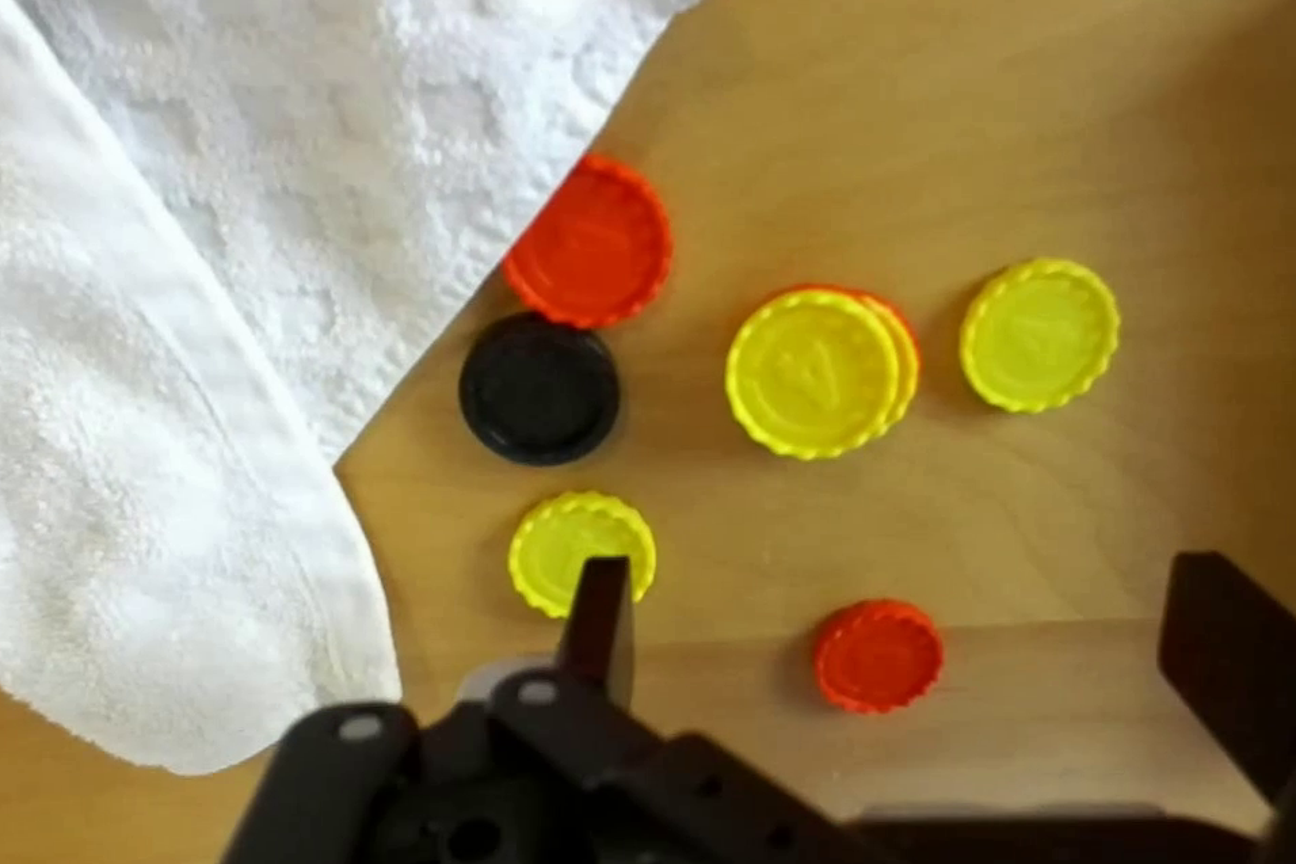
Compared to 2 centimeters, is the yellow disc wider?
=> Yes.
Between the white cloth located at [156, 322] and the yellow disc located at [811, 373], how far is it? Use a full sentence.
=> Taking depth into account, the yellow disc and the white cloth are 11.7 centimeters apart.
